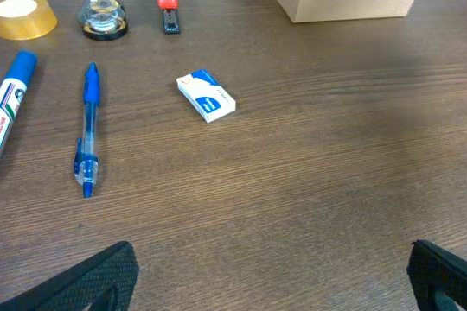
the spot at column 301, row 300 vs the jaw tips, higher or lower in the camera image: lower
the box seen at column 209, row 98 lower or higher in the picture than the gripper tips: higher
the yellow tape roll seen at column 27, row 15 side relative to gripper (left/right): left
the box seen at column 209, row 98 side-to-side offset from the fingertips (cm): left by 5.9
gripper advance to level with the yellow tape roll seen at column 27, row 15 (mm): 237
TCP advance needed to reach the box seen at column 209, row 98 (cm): 17.9
